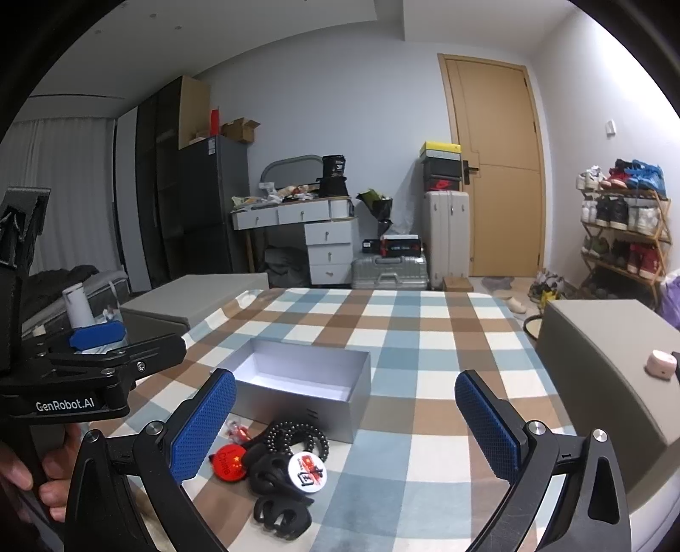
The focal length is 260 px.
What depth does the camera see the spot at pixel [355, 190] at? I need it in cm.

Approx. 211.5 cm.

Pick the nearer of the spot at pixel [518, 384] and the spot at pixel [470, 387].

The spot at pixel [470, 387].

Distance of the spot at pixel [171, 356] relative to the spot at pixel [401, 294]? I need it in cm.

Approx. 60.9 cm.

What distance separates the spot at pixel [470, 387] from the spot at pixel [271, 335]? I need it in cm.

Approx. 46.8 cm.

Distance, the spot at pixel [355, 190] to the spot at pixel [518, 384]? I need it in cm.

Approx. 208.9 cm.

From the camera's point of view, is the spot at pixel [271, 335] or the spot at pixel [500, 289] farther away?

The spot at pixel [500, 289].

